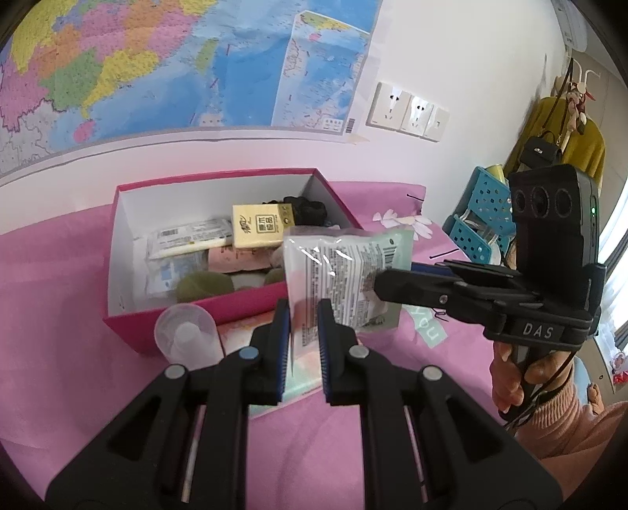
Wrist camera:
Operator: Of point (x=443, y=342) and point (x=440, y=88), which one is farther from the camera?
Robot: point (x=440, y=88)
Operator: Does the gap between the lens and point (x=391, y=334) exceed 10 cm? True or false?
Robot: true
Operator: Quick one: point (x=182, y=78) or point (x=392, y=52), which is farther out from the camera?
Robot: point (x=392, y=52)
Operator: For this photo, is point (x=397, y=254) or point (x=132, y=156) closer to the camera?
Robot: point (x=397, y=254)
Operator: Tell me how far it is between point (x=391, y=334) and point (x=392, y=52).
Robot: 45.2 cm
